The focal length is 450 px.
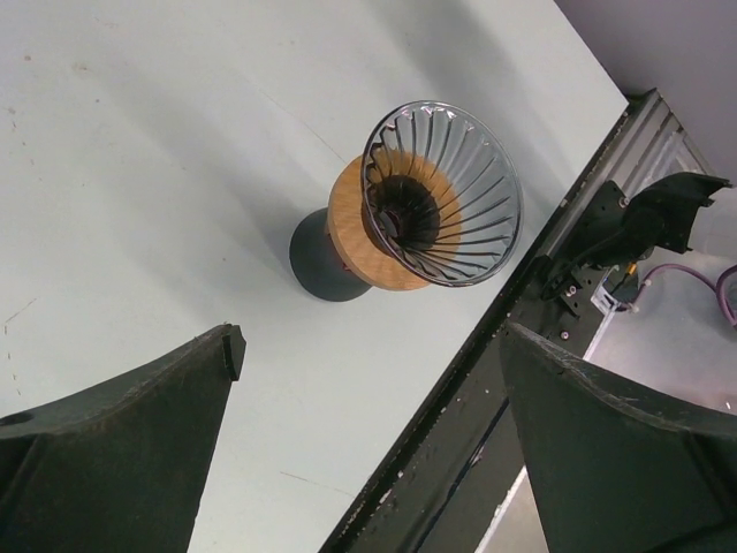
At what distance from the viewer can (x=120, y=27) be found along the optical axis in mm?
384

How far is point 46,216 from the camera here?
1.124ft

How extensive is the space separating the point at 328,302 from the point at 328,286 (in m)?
0.031

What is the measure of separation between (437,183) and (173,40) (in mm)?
284

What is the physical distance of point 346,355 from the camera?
1.407ft

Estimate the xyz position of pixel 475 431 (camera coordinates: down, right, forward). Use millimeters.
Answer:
(160, 108, 474)

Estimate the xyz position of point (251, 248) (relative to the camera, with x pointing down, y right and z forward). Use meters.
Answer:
(-0.028, -0.109, 0.405)

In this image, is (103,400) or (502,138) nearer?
(103,400)

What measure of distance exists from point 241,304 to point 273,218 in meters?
0.085

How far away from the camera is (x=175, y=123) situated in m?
0.392

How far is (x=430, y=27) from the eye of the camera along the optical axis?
0.530 metres

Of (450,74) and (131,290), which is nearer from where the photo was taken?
(131,290)

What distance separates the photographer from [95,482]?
7.4cm

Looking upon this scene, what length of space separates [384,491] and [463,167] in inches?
12.14

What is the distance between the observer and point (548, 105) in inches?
23.52

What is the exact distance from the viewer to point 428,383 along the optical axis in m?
0.463

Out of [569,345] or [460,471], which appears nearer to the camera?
[460,471]
